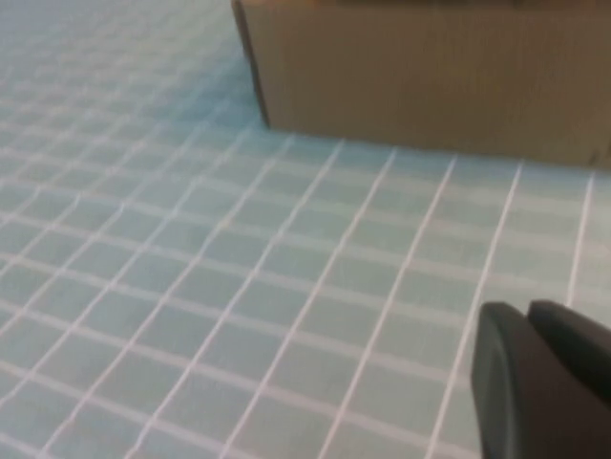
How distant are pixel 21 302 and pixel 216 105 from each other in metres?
0.250

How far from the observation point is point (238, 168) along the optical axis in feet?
1.542

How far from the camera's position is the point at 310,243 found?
0.397m

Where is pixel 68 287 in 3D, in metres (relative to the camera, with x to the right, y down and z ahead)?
(-0.163, 0.032, 0.405)

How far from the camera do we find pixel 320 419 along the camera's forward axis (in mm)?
305

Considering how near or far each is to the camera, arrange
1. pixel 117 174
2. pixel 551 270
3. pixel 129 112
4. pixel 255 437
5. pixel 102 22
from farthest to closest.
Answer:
pixel 102 22 > pixel 129 112 > pixel 117 174 > pixel 551 270 > pixel 255 437

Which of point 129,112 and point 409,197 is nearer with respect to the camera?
point 409,197

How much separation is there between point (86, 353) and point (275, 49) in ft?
0.830

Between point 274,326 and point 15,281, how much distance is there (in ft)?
0.658

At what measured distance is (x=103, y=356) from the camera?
0.356 m

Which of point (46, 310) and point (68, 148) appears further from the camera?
point (68, 148)

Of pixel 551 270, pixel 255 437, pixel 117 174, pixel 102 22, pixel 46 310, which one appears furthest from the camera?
pixel 102 22

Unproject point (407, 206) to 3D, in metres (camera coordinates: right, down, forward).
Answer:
(0.074, -0.025, 0.408)

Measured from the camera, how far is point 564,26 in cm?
33.9

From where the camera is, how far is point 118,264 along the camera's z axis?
412 millimetres

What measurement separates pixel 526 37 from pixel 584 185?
108 millimetres

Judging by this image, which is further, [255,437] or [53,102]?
[53,102]

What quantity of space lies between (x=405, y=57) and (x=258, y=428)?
0.260 meters

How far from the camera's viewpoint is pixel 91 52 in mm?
680

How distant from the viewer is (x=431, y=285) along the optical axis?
355 millimetres

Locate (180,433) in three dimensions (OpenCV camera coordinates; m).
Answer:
(-0.065, 0.102, 0.311)

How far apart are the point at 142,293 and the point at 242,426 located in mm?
126

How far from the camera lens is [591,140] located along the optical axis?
15.22 inches
